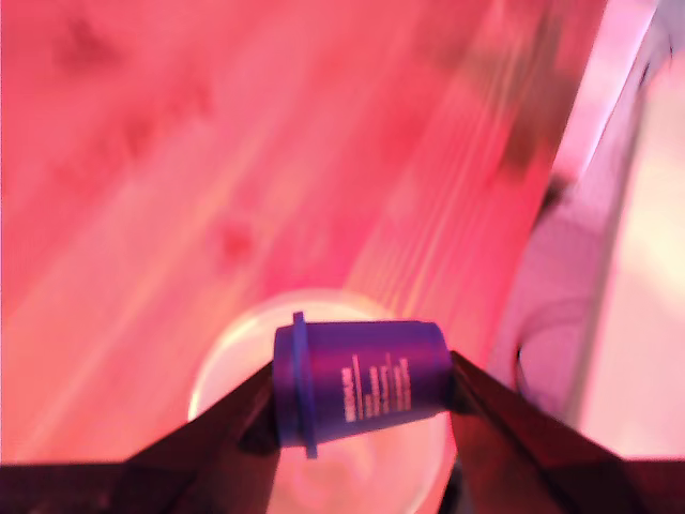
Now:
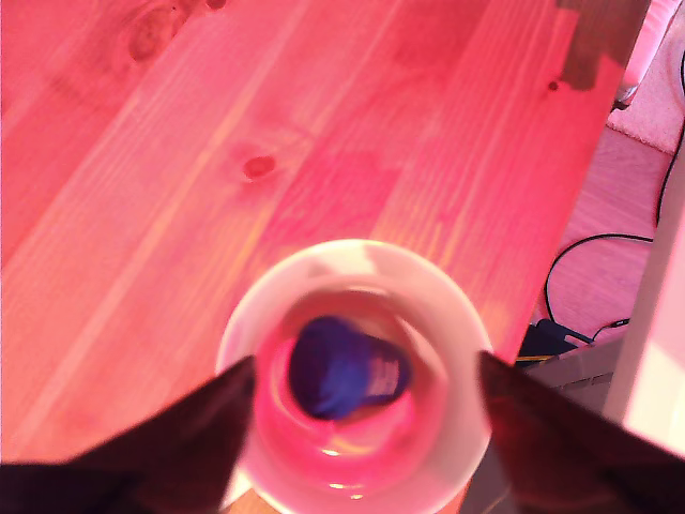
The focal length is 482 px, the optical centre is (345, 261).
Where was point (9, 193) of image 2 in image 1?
[5, 267]
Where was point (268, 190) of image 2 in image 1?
[243, 264]
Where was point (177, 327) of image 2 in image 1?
[153, 389]
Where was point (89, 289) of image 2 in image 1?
[72, 355]
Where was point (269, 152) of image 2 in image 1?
[245, 232]
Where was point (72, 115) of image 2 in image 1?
[70, 200]
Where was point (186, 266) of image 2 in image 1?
[165, 332]
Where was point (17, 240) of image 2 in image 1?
[9, 309]
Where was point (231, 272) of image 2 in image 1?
[207, 338]
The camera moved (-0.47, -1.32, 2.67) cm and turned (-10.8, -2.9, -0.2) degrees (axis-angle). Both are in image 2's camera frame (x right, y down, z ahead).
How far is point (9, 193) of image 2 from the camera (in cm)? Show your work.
In image 1: (5, 267)
Lens distortion: small
Corrected for the turn = (5, 267) rotated by (10.8, 2.9, 0.2) degrees = (36, 175)
Disparity in x = 36 - 9 = 27 px
Pixels from centre = 36 - 345 = -309 px
Depth = (focal length * move right - pixels from centre * move ahead) / disparity = (482 * (-0.47) - (-309) * 2.67) / 27 = (-226.54 - (-825.03)) / 27 = 598.49 / 27 = 22.2 cm
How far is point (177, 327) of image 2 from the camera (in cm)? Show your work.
In image 1: (153, 389)
Lens distortion: small
Corrected for the turn = (153, 389) rotated by (10.8, 2.9, 0.2) degrees = (186, 293)
Disparity in y = 293 - 327 = -34 px
Pixels from centre = 293 - 261 = 32 px
Depth = (focal length * move down - pixels from centre * move ahead) / disparity = (482 * (-1.32) - 32 * 2.67) / (-34) = (-636.24 - 85.44) / (-34) = -721.68 / (-34) = 21.2 cm
